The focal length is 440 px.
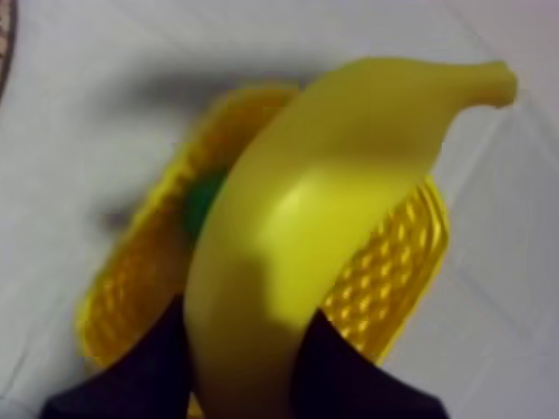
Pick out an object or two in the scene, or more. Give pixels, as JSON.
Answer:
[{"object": "banana", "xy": [316, 212]}]

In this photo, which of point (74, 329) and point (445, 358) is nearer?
point (74, 329)

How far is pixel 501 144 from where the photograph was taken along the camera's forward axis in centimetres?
38.5

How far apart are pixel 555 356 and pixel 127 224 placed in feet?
1.66

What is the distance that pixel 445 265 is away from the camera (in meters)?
0.38

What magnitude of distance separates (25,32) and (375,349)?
34.3 cm

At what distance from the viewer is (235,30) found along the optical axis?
1.030 feet

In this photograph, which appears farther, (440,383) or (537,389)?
(537,389)

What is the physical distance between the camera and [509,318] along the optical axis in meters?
0.41

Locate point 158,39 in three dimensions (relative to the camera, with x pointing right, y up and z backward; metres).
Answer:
(-0.090, 0.129, -0.300)

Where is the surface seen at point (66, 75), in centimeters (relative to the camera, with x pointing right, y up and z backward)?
(-15.8, 10.1, -28.4)

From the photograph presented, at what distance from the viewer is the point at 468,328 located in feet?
1.29

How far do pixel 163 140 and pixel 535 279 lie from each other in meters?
0.40

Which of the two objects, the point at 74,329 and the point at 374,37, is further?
the point at 374,37

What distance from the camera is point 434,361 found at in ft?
1.26

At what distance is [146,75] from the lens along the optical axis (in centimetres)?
30.0

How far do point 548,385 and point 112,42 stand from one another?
60.3 centimetres

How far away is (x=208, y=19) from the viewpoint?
308 mm
